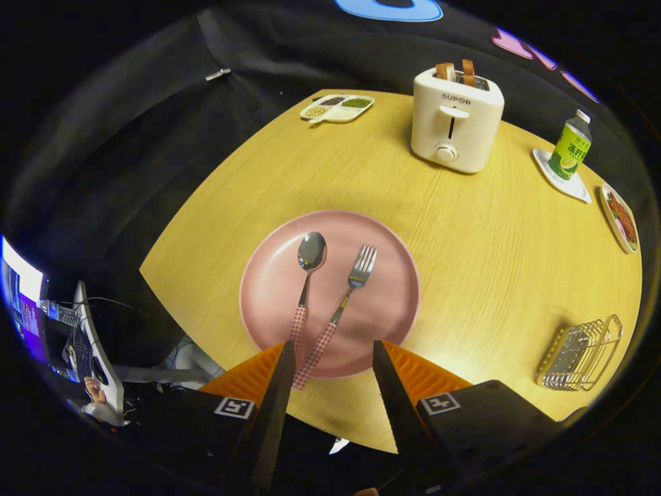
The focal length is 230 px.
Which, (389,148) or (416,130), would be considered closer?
(416,130)

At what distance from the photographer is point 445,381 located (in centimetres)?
8.0

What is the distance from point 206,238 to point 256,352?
0.244 meters

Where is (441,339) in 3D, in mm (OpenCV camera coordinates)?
(121, 112, 205)

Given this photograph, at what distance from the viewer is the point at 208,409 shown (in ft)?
0.179

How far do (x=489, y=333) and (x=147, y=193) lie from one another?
1.035 m

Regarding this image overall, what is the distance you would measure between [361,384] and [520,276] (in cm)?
24.6

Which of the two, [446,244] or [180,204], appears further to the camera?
[180,204]

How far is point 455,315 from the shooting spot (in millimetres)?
215

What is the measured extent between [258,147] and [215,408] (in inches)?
21.29

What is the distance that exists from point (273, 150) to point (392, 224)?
0.329 m

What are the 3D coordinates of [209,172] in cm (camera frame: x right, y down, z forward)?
(-49.8, -36.2, 79.1)

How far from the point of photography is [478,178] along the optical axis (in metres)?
0.300

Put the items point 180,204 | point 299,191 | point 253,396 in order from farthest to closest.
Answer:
point 180,204, point 299,191, point 253,396

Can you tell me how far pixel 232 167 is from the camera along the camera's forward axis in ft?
1.463

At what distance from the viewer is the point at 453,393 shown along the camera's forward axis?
0.063 m

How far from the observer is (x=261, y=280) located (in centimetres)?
27.8

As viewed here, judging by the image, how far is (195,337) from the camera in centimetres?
27.7

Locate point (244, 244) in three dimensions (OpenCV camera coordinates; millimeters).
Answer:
(-134, -8, 333)

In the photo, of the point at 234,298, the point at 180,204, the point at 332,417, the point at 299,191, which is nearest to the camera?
the point at 332,417

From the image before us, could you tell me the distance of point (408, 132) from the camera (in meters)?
0.389

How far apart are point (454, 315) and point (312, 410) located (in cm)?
20.5

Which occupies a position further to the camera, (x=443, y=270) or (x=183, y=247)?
(x=183, y=247)
